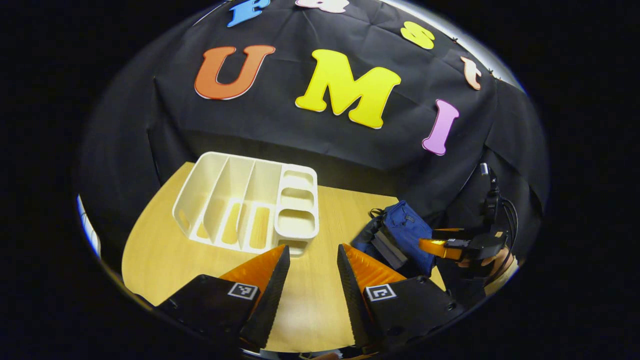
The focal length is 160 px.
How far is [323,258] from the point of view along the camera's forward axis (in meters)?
0.398

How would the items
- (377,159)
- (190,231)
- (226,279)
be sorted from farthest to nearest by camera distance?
1. (377,159)
2. (190,231)
3. (226,279)

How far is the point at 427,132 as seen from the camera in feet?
1.556

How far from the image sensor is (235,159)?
1.135 ft

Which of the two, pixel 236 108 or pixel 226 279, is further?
pixel 236 108

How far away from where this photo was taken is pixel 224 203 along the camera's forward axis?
38.7cm

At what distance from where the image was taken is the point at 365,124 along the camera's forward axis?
18.18 inches

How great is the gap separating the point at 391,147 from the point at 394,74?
0.977 ft

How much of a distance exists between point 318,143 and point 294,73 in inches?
10.60

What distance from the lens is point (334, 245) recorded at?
0.446 m

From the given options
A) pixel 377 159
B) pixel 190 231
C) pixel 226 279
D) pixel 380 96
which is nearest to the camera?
pixel 226 279

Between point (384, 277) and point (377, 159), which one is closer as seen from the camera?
point (384, 277)

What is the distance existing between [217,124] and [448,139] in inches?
34.29

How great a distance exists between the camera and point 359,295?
2.56 inches

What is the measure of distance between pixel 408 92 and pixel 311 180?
0.464 metres

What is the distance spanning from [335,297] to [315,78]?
26.78 inches

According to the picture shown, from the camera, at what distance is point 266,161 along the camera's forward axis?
0.361 meters

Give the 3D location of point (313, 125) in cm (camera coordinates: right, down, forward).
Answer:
(-1.8, -19.8, 46.6)

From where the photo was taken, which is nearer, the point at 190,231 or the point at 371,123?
the point at 190,231

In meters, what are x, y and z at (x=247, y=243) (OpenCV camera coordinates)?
(-0.183, 0.179, 0.352)

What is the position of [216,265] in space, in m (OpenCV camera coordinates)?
(-0.244, 0.226, 0.269)

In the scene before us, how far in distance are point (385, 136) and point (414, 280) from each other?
0.517 meters

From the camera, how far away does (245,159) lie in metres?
0.350
